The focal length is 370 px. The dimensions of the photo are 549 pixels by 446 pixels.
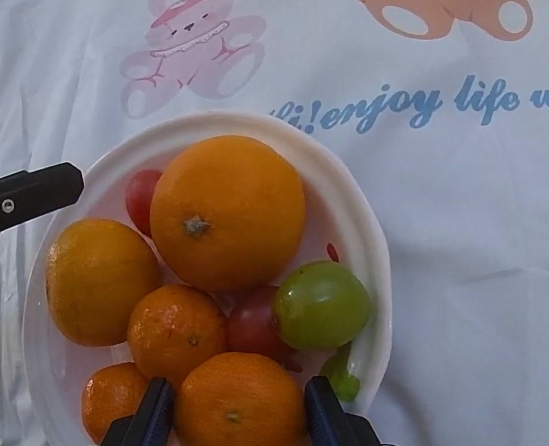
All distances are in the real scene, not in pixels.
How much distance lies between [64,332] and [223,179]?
102mm

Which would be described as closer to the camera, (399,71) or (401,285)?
(401,285)

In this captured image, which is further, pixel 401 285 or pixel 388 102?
pixel 388 102

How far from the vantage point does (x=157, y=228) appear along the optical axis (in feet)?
0.433

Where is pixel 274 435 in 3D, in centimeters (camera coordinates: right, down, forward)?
(0.1, 6.0, 9.1)

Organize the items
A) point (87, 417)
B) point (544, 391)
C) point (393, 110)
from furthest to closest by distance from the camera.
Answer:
1. point (393, 110)
2. point (87, 417)
3. point (544, 391)

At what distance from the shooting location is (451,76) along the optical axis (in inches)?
5.84

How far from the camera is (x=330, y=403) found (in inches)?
3.60

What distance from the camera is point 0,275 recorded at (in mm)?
215

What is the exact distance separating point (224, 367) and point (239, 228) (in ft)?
0.149

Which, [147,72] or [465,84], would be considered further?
[147,72]

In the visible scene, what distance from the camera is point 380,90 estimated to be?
15.9 cm

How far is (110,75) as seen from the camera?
0.799 feet

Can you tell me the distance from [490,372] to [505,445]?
0.028m

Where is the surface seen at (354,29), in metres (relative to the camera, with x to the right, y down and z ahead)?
(0.045, -0.107, 0.176)

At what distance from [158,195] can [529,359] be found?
15.0cm

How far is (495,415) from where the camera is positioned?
0.099m

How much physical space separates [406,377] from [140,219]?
13.2cm

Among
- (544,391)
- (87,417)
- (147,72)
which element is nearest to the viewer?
(544,391)

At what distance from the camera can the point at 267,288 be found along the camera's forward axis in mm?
134

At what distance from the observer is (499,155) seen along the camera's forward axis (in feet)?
0.428

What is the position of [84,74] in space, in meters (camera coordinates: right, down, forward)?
(-0.150, -0.132, 0.257)
